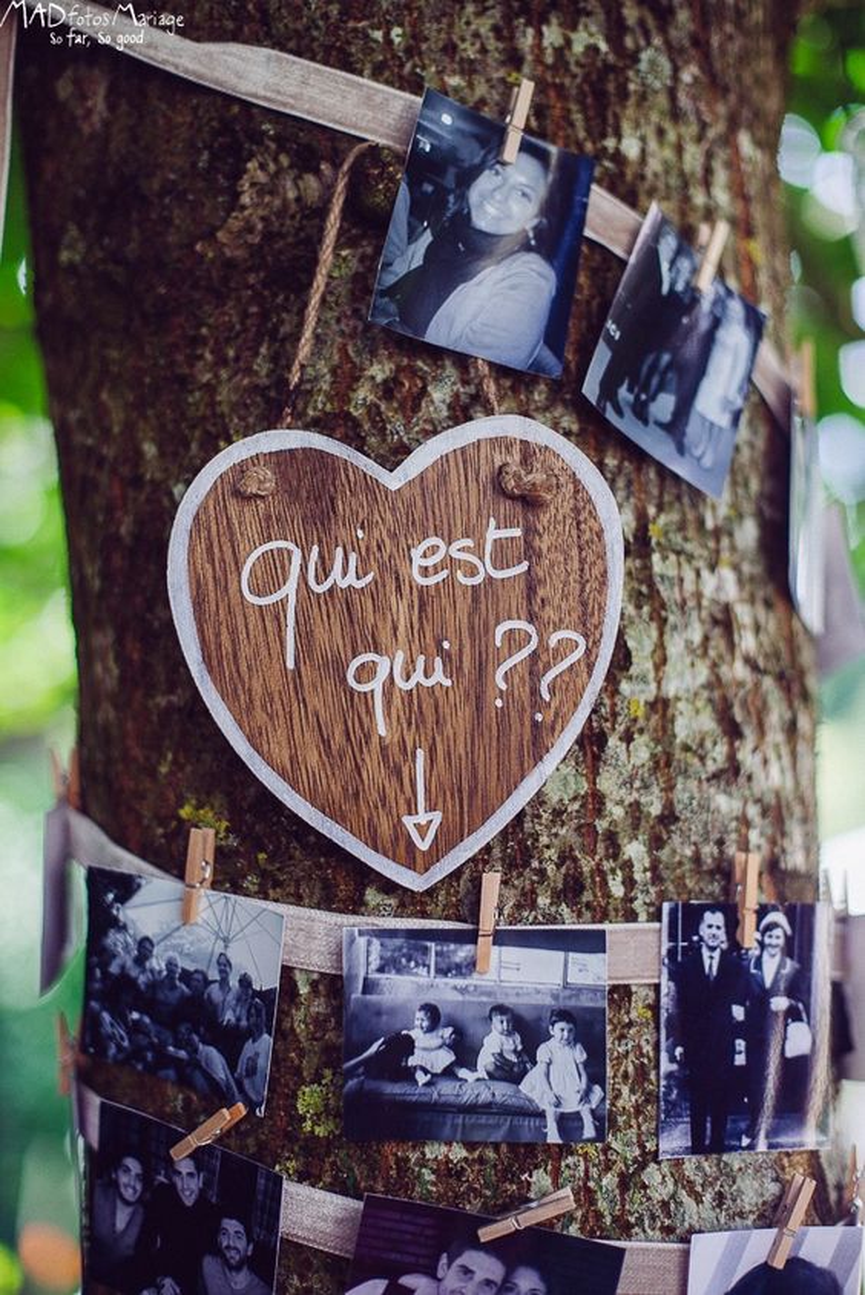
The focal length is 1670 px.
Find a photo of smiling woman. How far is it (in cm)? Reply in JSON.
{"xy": [483, 241], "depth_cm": 70.2}
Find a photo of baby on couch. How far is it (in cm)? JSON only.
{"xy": [476, 1035], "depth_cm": 67.5}
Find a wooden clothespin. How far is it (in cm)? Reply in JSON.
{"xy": [198, 869], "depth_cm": 70.0}
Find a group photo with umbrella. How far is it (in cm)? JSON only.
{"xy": [183, 986], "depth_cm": 70.4}
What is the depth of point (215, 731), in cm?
70.4
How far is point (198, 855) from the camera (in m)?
0.70
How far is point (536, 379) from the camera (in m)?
0.71
